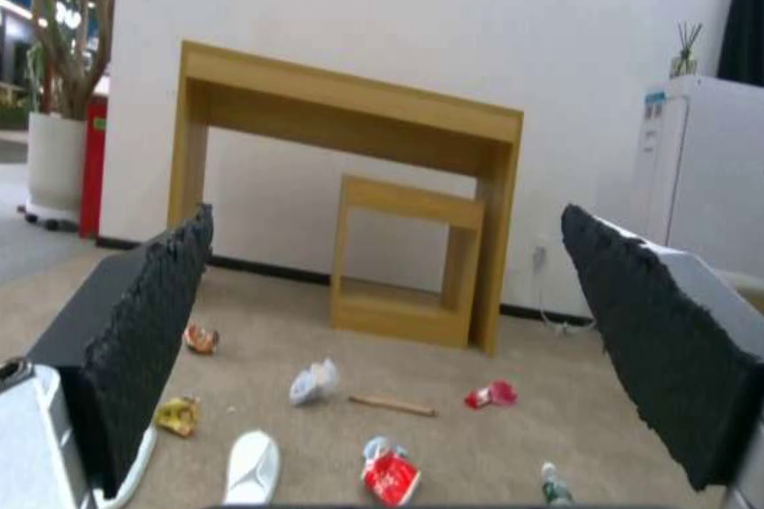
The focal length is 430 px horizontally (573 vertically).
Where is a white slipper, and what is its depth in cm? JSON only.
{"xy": [255, 453], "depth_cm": 85.0}
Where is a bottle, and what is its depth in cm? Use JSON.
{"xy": [556, 487], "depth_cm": 91.0}
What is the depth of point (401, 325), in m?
1.707
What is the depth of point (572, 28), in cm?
228.9
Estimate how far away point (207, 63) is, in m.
1.579
